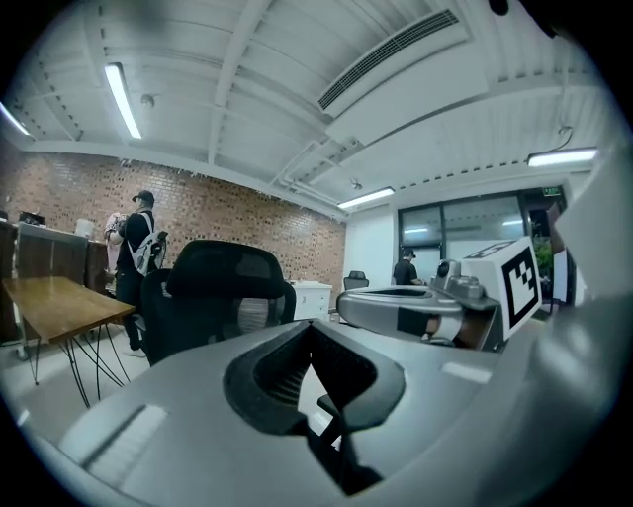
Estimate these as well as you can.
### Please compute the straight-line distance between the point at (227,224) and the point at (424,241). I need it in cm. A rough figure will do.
377 cm

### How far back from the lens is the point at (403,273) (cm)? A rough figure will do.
235 cm

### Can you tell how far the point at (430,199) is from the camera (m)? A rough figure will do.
2.54 m

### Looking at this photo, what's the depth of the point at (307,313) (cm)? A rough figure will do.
270 cm

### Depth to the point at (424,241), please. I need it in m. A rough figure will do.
2.64 m

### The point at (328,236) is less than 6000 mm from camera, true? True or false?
true

